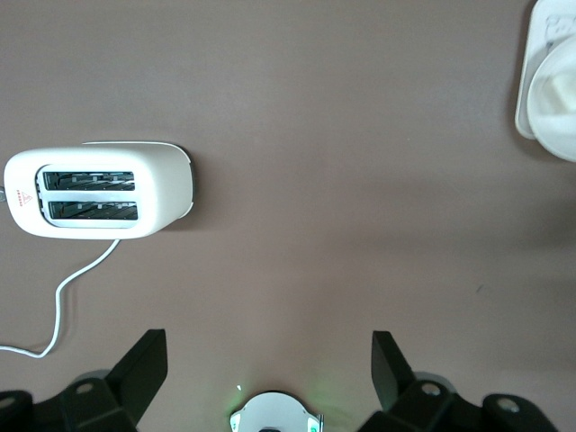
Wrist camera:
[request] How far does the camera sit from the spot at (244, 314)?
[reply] 68.5 cm
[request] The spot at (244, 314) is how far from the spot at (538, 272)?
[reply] 55.8 cm
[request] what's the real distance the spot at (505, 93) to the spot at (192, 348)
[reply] 74.1 cm
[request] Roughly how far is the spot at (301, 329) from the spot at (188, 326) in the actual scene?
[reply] 22.5 cm
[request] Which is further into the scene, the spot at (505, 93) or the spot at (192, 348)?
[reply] The spot at (192, 348)
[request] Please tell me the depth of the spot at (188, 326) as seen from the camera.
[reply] 69.7 cm
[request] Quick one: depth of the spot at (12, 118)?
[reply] 61.2 cm
